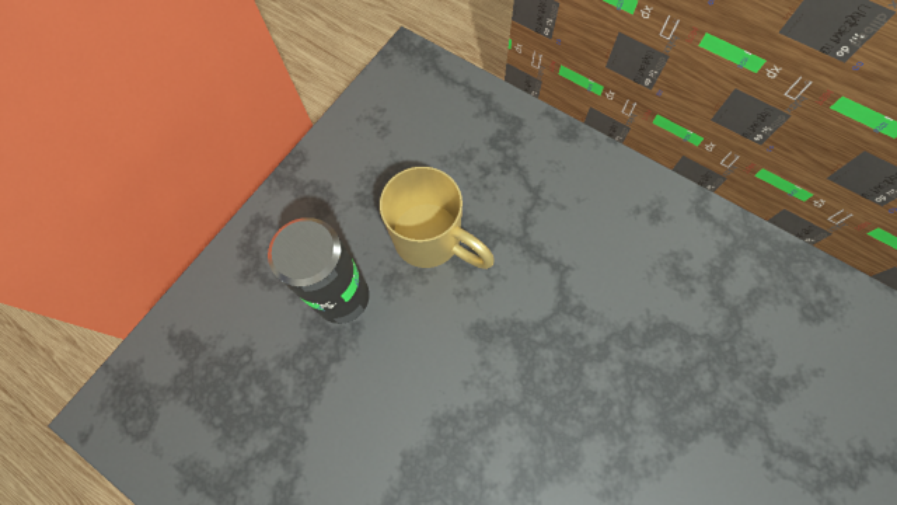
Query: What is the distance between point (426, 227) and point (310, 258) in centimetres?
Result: 16.6 centimetres
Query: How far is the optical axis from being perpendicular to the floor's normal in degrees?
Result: 70 deg
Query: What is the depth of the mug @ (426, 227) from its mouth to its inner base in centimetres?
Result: 7.0 centimetres
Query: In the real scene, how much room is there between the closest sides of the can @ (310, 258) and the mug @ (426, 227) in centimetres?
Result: 4.0 centimetres
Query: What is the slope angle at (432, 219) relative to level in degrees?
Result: 0 deg
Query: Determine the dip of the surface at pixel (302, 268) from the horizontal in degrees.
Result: 0 deg
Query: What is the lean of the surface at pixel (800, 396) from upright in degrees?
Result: 90 deg
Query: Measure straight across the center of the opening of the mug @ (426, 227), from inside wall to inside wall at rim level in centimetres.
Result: 6.8 centimetres
